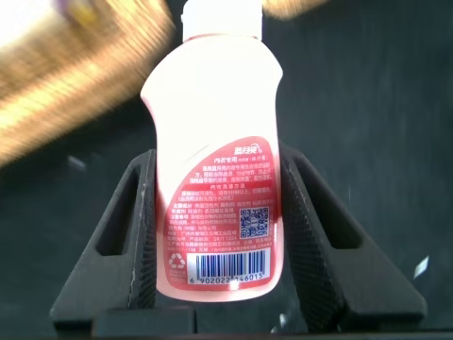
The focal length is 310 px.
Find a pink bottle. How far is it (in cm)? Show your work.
Pixel: (209, 93)
Endpoints: (157, 151), (277, 150)
Size in pixels = sqrt((277 - 157)^2 + (151 - 150)^2) = 120 px
Actual size ≈ 4.1 cm
Depth = focal length * actual size / size in pixels = 310 * 4.1 / 120 = 10.6 cm
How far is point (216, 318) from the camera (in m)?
0.231
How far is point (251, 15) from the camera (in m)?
0.105
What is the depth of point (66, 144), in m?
0.214
